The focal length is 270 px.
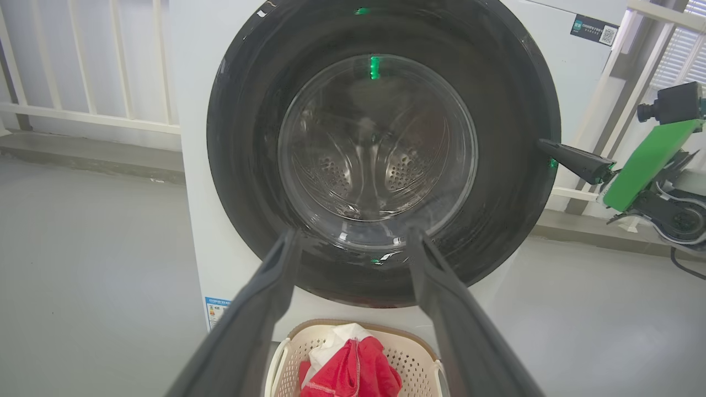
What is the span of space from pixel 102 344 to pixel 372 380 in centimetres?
54.7

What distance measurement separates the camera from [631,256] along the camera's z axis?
1432 mm

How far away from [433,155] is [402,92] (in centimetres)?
11.0

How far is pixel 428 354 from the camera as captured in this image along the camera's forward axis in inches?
20.94

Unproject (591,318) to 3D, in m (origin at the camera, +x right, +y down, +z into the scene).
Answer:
(0.882, 0.395, 0.963)

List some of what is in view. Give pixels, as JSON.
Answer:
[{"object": "washing machine door", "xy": [247, 138]}, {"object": "white railing", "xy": [82, 115]}, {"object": "white washing machine", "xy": [193, 166]}]

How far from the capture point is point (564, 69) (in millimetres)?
349

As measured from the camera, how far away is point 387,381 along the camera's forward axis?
1.626 feet

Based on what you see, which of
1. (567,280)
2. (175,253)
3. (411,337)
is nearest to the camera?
(411,337)

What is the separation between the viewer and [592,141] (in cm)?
128.5

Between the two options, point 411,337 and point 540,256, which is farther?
point 540,256

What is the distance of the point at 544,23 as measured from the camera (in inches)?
13.07

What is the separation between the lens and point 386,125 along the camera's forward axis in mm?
434

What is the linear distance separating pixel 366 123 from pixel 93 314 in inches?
28.21

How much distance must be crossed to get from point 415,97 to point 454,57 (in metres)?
0.076

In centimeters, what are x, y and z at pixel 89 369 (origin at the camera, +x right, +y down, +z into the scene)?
(-50.0, 29.7, 47.5)

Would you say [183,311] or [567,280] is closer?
[183,311]

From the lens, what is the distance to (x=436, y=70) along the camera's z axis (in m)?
0.374
